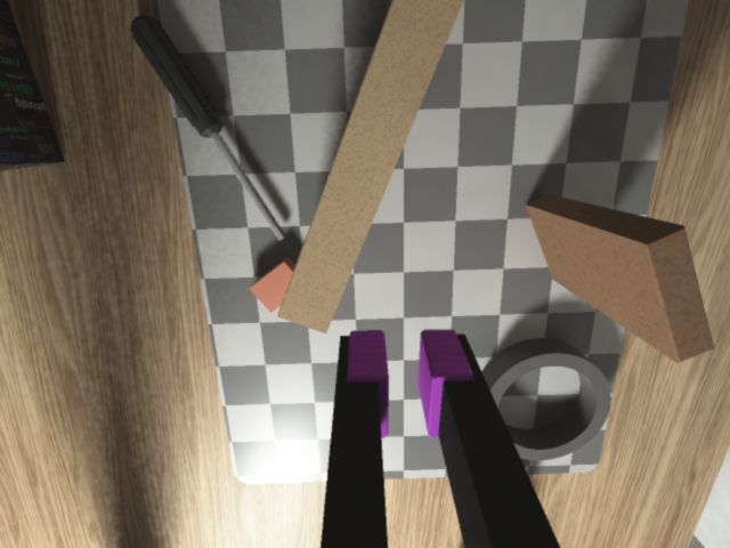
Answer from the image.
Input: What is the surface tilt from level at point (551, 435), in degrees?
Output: 90 deg
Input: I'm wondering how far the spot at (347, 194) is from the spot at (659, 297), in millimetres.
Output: 140mm
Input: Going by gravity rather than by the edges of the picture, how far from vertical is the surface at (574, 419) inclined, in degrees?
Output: 0 deg
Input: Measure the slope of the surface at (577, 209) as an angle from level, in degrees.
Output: 90 deg
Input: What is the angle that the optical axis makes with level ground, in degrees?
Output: 72 deg
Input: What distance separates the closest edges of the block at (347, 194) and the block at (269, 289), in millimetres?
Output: 13mm
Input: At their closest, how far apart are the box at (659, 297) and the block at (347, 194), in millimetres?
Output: 105mm
